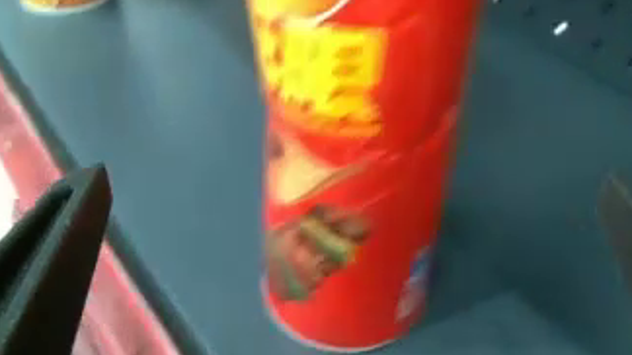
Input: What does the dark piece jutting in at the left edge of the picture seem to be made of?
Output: It seems to be made of dark plastic or metal.
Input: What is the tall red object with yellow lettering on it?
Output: It looks like a cylindrical snack canister, the kind chips are sold in.
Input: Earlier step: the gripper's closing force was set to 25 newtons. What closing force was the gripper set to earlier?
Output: 25 newtons
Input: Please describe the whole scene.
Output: A red cylindrical container with yellow lettering and a food picture stands on a dark blue-grey surface. Dark gripper parts show at the left and right edges, and a reddish strip runs along the lower left. The picture is somewhat blurry, and part of another item shows at the top left.
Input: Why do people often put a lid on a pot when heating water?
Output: A lid traps heat and steam, so the water heats up faster.
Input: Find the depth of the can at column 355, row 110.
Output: 0.183 meters
